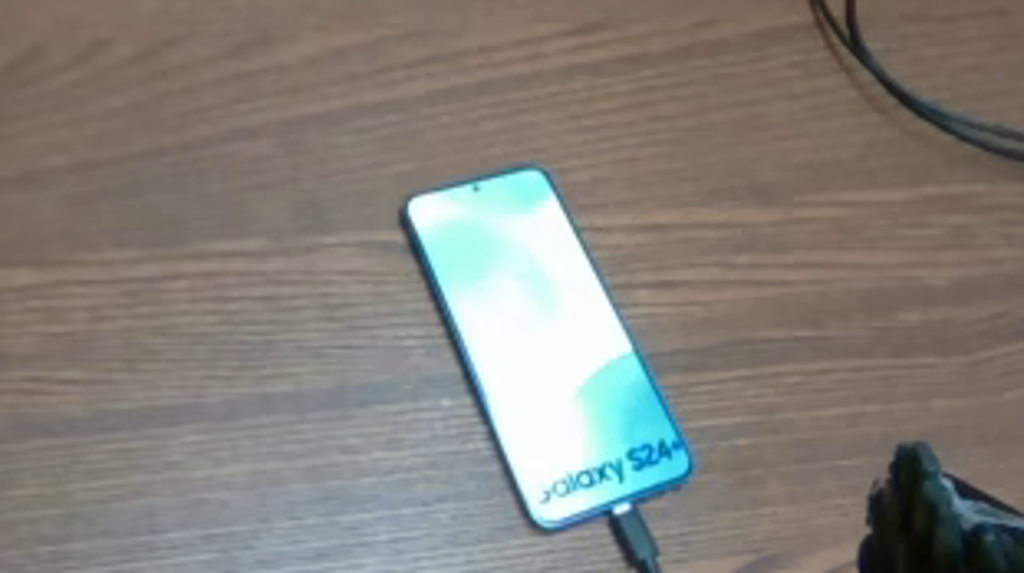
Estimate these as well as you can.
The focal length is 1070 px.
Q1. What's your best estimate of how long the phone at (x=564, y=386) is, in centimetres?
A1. 15.5

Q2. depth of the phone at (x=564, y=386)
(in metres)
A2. 0.457

